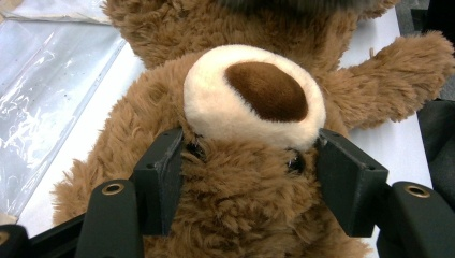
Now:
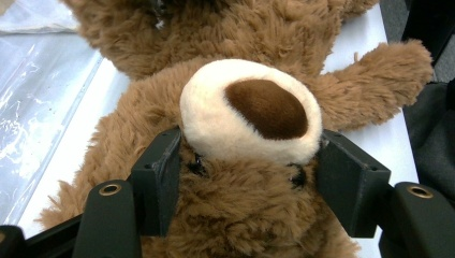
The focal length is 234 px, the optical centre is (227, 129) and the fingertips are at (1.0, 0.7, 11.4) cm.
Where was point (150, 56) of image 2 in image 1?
[168, 48]
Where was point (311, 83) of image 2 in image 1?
[323, 76]
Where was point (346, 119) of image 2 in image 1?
[361, 115]
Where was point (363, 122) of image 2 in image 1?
[380, 118]
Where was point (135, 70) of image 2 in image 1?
[152, 59]
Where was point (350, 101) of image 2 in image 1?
[365, 96]
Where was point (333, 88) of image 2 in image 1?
[347, 83]
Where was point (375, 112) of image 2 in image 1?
[393, 107]
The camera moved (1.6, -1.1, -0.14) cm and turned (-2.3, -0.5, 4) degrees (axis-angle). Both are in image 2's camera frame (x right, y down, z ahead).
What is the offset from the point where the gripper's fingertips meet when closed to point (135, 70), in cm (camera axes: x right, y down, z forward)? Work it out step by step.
In image 1: (152, 59)
Lens distortion: small
Without the rotation = (152, 59) rotated by (2.3, 0.5, -4) degrees = (148, 54)
Shift in y = 54 − 70 = -16 px
Pixels from centre = 54 − 129 = -75 px
Depth = (focal length × move down − pixels from centre × move ahead) ÷ shift = (234 × (-1.1) − (-75) × (-0.14)) ÷ (-16) = (-257.4 − 10.5) ÷ (-16) = -267.9 ÷ (-16) = 16.7 cm
Right of the camera = (x − centre x) × depth ÷ focal length = (135 − 227) × 16.7 ÷ 234 = -6.6 cm
Down from the camera = (y − centre y) × depth ÷ focal length = (70 − 129) × 16.7 ÷ 234 = -4.2 cm
From the fingertips = (right, down, depth) − fingertips = (-6.6, -4.2, 16.7) − (1.0, 0.7, 11.4) = (-7.6, -4.9, 5.3) cm
Would closing now pinch that exact spot? no
